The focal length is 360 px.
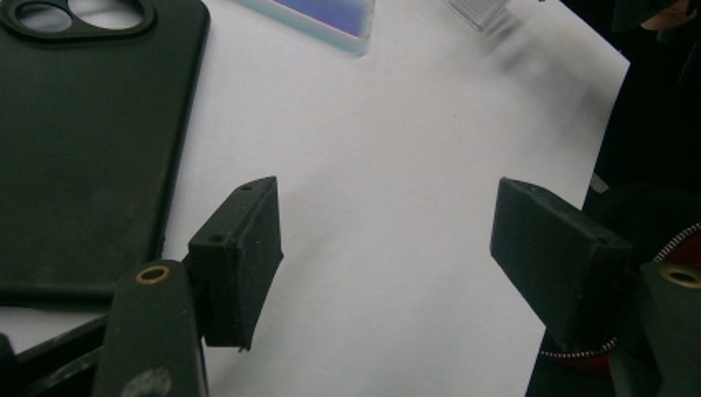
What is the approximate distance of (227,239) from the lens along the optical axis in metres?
0.072

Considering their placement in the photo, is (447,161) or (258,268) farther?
(447,161)

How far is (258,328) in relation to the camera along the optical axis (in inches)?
5.34

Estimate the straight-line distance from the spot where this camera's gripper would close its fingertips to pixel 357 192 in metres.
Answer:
0.074

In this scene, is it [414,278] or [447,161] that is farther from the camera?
[447,161]

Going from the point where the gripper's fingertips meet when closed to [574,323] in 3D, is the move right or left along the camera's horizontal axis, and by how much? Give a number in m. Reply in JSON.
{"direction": "right", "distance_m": 0.038}

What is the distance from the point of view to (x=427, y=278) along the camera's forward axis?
17.7cm

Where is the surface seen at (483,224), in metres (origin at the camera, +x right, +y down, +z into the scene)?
(0.079, 0.015, 0.212)

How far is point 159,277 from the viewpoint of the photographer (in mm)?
70

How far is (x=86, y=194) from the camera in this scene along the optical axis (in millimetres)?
124

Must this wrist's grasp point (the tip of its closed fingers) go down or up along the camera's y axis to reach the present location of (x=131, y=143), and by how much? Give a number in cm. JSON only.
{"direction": "up", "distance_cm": 2.4}

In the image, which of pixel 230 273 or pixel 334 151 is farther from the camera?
pixel 334 151

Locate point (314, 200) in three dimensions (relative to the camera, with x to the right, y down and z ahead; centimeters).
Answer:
(-1.7, 0.1, 17.3)

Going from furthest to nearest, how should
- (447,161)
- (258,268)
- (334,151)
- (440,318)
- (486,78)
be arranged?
(486,78)
(447,161)
(334,151)
(440,318)
(258,268)

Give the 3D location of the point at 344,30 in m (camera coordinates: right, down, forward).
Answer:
(-0.004, -0.117, 0.249)

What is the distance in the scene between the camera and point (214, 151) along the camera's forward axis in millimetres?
163

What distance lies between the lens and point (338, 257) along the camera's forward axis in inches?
6.43

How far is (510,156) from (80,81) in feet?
0.823

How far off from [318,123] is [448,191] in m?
0.086

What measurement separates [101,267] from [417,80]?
0.218 meters

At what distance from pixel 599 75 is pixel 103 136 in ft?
1.554

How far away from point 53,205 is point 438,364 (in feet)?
0.526

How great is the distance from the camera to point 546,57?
1.201 feet

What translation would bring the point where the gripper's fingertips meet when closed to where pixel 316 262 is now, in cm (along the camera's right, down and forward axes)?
(-2.5, 2.6, 4.6)

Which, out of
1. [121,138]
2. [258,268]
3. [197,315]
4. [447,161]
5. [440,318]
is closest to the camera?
[197,315]

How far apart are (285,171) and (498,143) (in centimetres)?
16.4

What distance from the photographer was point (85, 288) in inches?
4.37
